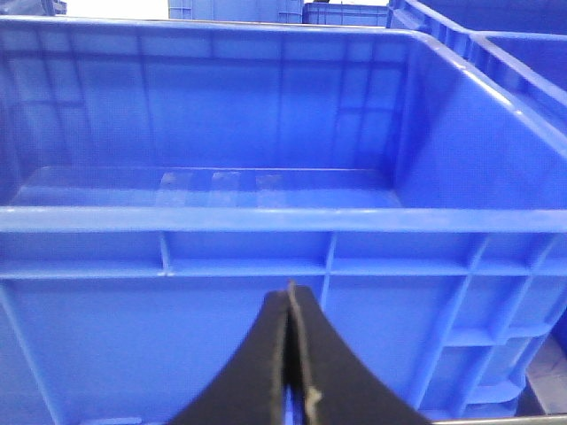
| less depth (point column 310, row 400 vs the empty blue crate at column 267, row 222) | Point column 310, row 400 |
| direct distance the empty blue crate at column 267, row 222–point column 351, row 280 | 5.2 cm |
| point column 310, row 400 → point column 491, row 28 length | 76.3 cm |
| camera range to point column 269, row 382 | 7.3 cm |
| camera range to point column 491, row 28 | 69.0 cm |
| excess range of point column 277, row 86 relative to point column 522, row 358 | 19.1 cm |
